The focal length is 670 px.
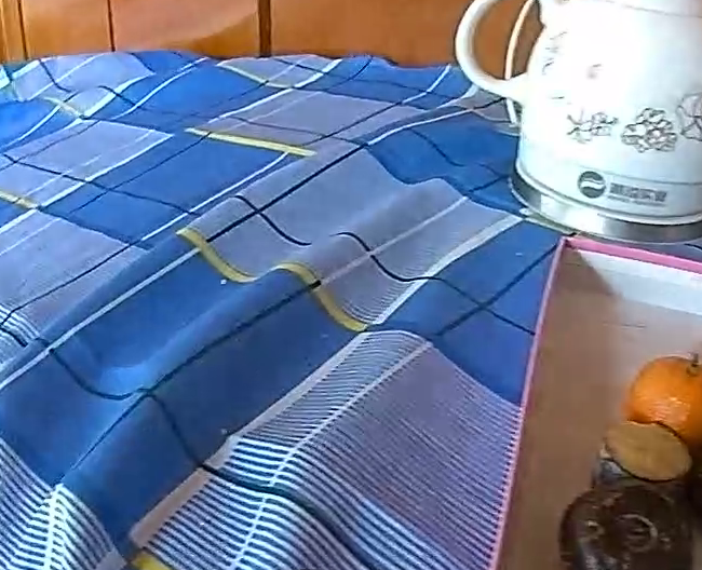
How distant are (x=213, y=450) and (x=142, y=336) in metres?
0.092

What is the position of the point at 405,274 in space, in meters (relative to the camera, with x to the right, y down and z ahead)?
(0.030, -0.006, 0.363)

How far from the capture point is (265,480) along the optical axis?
0.760 feet

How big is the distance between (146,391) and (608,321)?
0.224m

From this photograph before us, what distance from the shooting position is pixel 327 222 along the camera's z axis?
41.1 centimetres

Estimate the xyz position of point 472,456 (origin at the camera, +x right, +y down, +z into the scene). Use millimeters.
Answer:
(46, 66, 246)

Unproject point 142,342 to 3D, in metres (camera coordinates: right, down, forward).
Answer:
(-0.105, 0.025, 0.321)

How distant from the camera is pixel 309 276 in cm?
33.9

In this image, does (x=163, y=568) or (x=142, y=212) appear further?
(x=142, y=212)

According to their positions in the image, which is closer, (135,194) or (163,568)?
(163,568)

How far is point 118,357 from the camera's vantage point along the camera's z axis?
1.021 ft

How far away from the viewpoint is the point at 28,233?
1.478 feet

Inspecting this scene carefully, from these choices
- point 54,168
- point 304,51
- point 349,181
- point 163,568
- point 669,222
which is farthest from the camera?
point 304,51

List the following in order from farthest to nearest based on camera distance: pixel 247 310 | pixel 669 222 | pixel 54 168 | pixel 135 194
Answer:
1. pixel 54 168
2. pixel 135 194
3. pixel 669 222
4. pixel 247 310

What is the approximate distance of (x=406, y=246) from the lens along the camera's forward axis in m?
0.388

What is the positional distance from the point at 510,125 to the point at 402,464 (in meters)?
0.393

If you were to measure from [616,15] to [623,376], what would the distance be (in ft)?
0.748

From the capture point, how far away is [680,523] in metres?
0.184

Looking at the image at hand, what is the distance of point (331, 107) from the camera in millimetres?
628

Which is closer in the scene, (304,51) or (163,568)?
(163,568)

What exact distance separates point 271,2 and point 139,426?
68.8 centimetres

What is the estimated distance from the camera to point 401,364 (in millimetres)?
280

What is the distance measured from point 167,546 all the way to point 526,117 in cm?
34.6
